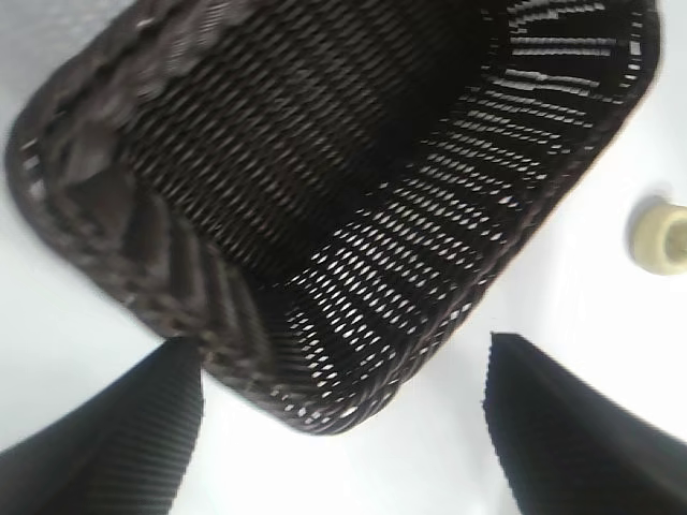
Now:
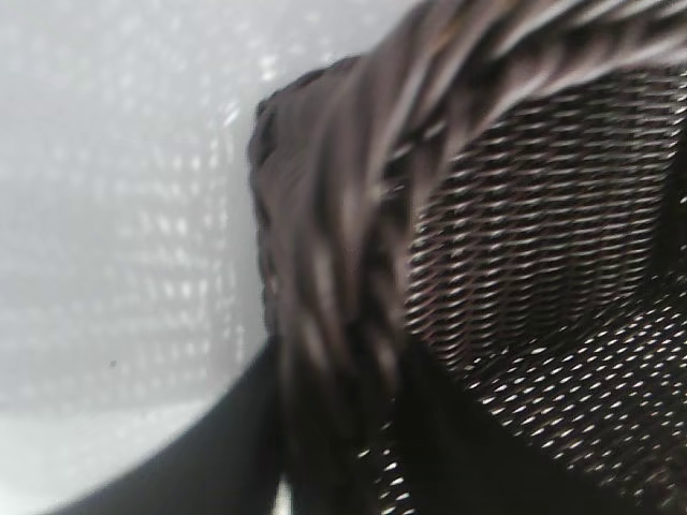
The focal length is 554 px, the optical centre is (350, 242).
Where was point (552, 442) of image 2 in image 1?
on the gripper
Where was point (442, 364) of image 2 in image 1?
on the gripper
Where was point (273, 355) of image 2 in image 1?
on the gripper
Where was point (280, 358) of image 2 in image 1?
on the gripper
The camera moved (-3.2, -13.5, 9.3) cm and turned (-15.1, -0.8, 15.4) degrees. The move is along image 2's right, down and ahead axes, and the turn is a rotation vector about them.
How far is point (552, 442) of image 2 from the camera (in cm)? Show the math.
Same point in image 1: it moves with the camera, so can't triangulate
Depth by eye: about 8.1 cm
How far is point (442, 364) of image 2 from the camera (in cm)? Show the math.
Same point in image 1: it moves with the camera, so can't triangulate
Depth by eye: about 11.0 cm
